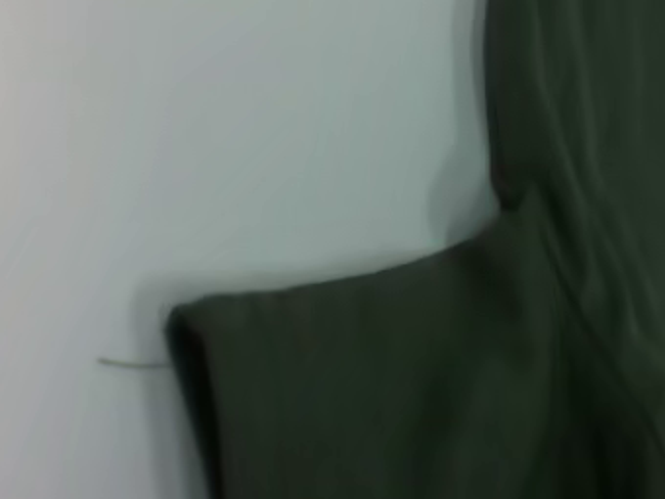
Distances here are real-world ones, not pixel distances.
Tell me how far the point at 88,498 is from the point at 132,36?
0.265ft

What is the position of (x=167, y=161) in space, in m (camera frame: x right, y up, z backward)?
(-0.028, 0.015, -0.204)

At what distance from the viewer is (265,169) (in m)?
0.22

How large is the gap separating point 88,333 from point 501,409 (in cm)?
9.4

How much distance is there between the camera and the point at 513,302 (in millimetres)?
251

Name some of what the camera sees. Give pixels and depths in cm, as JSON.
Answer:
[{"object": "sleeve", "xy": [386, 480], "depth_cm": 21.3}]

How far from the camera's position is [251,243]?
0.21 metres

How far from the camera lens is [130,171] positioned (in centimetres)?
19.8

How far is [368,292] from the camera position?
0.747 ft

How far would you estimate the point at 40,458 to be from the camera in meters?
0.17

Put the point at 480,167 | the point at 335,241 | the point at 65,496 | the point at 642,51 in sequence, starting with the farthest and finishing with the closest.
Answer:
the point at 642,51
the point at 480,167
the point at 335,241
the point at 65,496

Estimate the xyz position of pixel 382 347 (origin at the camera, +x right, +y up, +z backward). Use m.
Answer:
(0.009, -0.019, -0.225)

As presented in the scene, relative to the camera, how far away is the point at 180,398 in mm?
189

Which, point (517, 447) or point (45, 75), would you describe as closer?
point (45, 75)

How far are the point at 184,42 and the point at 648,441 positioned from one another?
0.13 meters

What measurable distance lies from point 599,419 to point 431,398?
4.3 centimetres

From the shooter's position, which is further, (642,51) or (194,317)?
(642,51)

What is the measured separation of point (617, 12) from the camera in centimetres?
33.3
